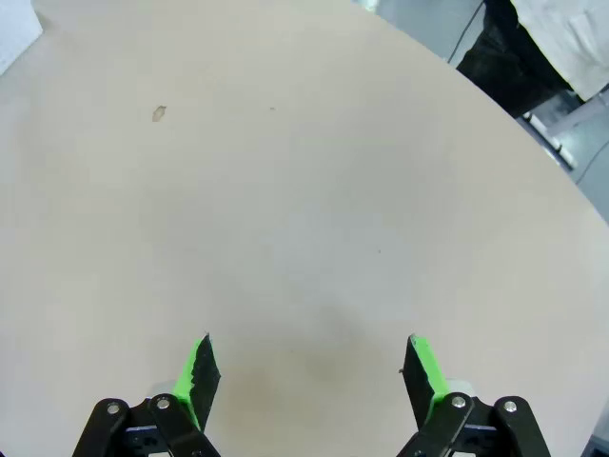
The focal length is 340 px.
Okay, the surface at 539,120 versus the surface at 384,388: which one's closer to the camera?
surface at 384,388
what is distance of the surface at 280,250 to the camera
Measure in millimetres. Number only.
255
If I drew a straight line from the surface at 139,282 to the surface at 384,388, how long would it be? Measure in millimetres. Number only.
202
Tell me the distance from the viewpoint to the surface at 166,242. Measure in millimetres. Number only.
245
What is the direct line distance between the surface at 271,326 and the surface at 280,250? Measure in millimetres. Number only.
55
